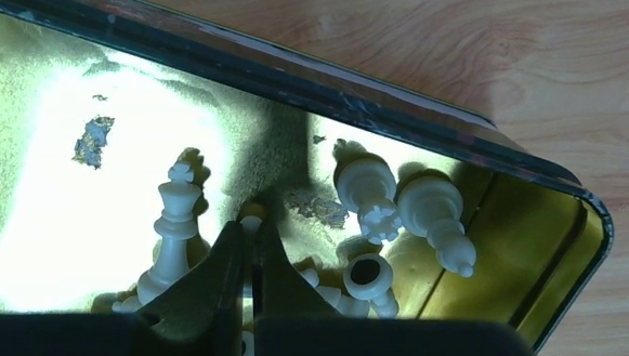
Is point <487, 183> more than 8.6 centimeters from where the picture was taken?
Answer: yep
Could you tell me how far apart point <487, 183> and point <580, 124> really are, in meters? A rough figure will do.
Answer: 0.03 meters
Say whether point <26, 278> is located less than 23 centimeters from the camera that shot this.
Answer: yep
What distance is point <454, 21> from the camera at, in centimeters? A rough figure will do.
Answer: 14 centimeters
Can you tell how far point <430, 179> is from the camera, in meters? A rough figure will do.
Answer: 0.15 meters
